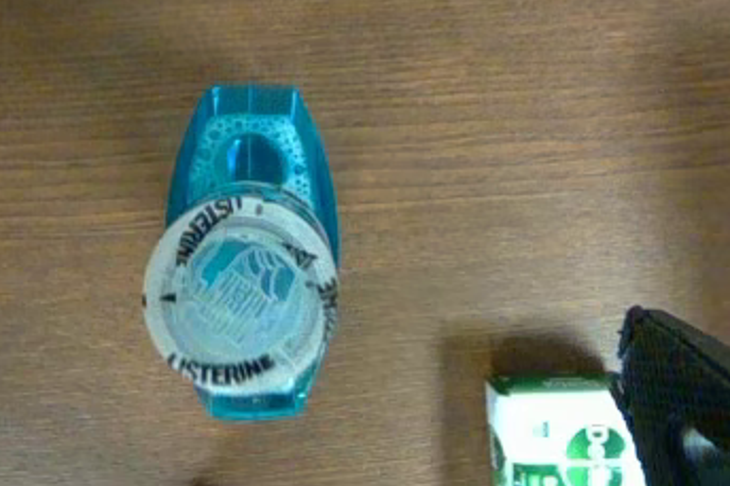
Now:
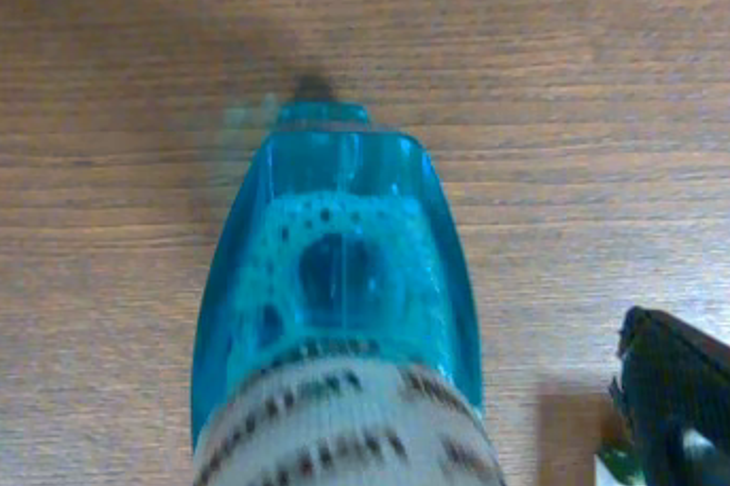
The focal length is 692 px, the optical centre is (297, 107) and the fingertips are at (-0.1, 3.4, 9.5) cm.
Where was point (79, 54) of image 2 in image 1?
[76, 80]
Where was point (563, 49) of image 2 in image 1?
[444, 67]
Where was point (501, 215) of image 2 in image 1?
[405, 194]
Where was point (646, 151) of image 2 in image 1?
[511, 142]
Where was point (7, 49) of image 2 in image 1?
[19, 78]
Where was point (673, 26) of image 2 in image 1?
[525, 47]
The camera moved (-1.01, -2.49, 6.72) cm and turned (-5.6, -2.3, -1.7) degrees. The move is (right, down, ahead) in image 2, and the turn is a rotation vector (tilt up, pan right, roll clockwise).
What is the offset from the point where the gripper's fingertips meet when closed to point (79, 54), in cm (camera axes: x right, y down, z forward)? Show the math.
Same point in image 1: (76, 80)
Lens distortion: small
Without the rotation = (76, 80) rotated by (5.6, 2.3, 1.7) degrees = (106, 6)
Parallax in y = 6 − 54 = -48 px
Pixels from centre = 6 − 107 = -101 px
Depth = (focal length × move down − pixels from centre × move ahead) ÷ parallax = (692 × (-2.49) − (-101) × 6.72) ÷ (-48) = (-1723.08 − (-678.72)) ÷ (-48) = -1044.36 ÷ (-48) = 21.8 cm
Right of the camera = (x − centre x) × depth ÷ focal length = (79 − 297) × 21.8 ÷ 692 = -6.9 cm
Down from the camera = (y − centre y) × depth ÷ focal length = (54 − 107) × 21.8 ÷ 692 = -1.7 cm
Offset = (right, down, depth) − fingertips = (-6.9, -1.7, 21.8) − (-0.1, 3.4, 9.5) = (-6.8, -5.1, 12.3) cm
Between the fingers? no
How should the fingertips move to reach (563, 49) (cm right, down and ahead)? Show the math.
Same point in image 1: (444, 67)
Lens distortion: small
Without the rotation = (444, 67) rotated by (5.6, 2.3, 1.7) degrees = (477, 3)
Parallax in x = 477 − 563 = -86 px
Pixels from centre = 477 − 297 = 180 px
Depth = (focal length × move right − pixels from centre × move ahead) ÷ parallax = (692 × (-1.01) − 180 × 6.72) ÷ (-86) = (-698.92 − 1209.6) ÷ (-86) = -1908.52 ÷ (-86) = 22.2 cm
Right of the camera = (x − centre x) × depth ÷ focal length = (563 − 297) × 22.2 ÷ 692 = 8.5 cm
Down from the camera = (y − centre y) × depth ÷ focal length = (49 − 107) × 22.2 ÷ 692 = -1.9 cm
Offset = (right, down, depth) − fingertips = (8.5, -1.9, 22.2) − (-0.1, 3.4, 9.5) = (8.6, -5.3, 12.7) cm
Between the fingers? no
